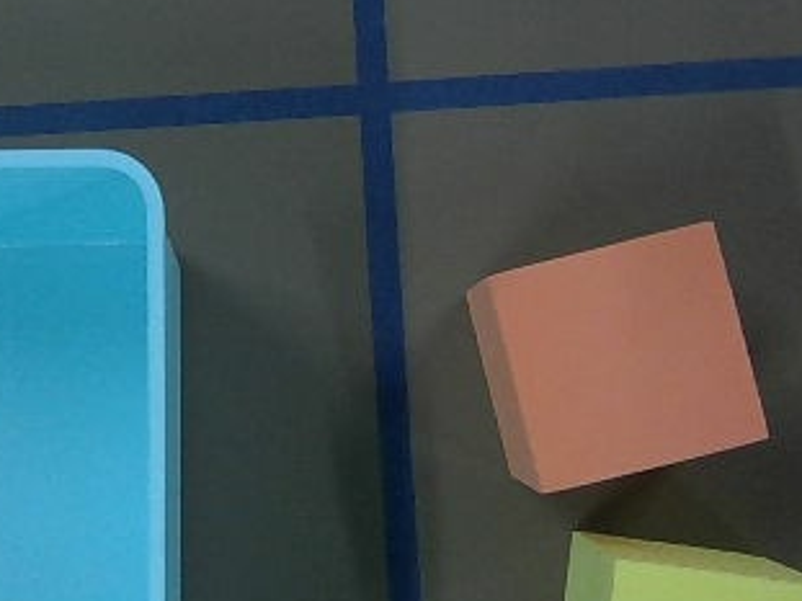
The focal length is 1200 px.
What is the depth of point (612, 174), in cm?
38.4
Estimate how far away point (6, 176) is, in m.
0.293
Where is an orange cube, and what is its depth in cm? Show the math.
Position in the image: (615, 359)
Opposite edges: (589, 250), (643, 468)
Span in pixels = √((643 − 589)² + (468 − 250)²) = 225 px
Real span ≈ 6.1 cm
Depth = focal length × real span ÷ span in pixels = 1200 × 6.1 ÷ 225 = 32.5 cm
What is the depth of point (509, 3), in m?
0.388
